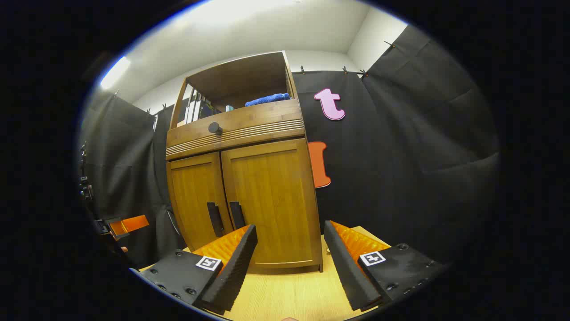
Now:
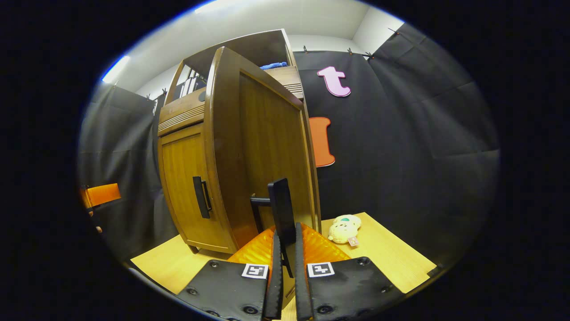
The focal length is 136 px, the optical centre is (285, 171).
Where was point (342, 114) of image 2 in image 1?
[337, 137]
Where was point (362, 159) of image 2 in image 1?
[355, 178]
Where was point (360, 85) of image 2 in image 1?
[354, 106]
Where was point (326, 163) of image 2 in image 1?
[323, 184]
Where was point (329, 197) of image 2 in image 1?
[327, 214]
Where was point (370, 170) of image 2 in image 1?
[363, 187]
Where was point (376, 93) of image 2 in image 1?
[370, 114]
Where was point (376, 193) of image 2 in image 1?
[370, 207]
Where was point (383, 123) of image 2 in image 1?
[375, 143]
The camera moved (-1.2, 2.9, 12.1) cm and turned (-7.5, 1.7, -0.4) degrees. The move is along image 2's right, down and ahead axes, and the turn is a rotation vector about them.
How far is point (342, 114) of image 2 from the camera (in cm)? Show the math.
Same point in image 1: (337, 137)
Lens distortion: too large to triangulate
Depth: about 64.0 cm
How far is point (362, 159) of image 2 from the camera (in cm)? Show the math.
Same point in image 1: (355, 178)
Lens distortion: too large to triangulate
Depth: about 67.0 cm
